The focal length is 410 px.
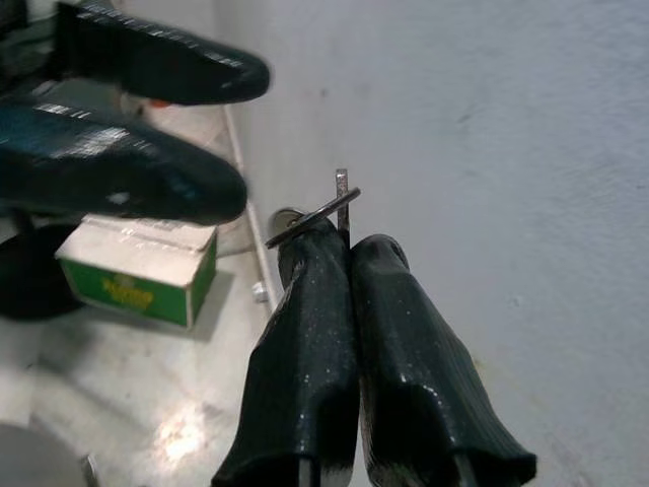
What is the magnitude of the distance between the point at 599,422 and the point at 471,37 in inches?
7.69

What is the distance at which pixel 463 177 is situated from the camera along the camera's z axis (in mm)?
239

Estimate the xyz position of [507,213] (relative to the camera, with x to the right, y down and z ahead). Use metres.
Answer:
(0.094, -0.013, 0.211)

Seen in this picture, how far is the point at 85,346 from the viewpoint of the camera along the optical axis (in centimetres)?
88.4

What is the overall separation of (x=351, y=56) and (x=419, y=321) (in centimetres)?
34.9

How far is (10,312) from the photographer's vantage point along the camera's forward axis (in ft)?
2.972

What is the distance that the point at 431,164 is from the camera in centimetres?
26.7

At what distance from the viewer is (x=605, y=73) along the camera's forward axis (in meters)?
0.151

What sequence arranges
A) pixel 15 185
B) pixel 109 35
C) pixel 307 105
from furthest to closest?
pixel 307 105, pixel 109 35, pixel 15 185

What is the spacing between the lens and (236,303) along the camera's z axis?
3.198 ft

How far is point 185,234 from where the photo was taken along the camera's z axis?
886mm

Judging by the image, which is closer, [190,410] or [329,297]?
[329,297]

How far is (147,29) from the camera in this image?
149 millimetres

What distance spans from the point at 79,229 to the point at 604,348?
0.939 meters

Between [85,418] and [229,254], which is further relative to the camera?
[229,254]

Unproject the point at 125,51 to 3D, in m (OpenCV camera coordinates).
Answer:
(-0.075, -0.070, 0.153)

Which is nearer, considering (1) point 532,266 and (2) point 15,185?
(2) point 15,185

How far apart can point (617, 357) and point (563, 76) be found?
0.117 meters

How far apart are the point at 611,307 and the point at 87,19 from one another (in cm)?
22.8

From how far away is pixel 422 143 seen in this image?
0.274 m

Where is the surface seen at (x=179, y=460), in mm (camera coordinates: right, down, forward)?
(-273, 416, 764)

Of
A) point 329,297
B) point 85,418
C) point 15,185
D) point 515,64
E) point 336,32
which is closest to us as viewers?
point 329,297

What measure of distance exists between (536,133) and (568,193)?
3.1 cm
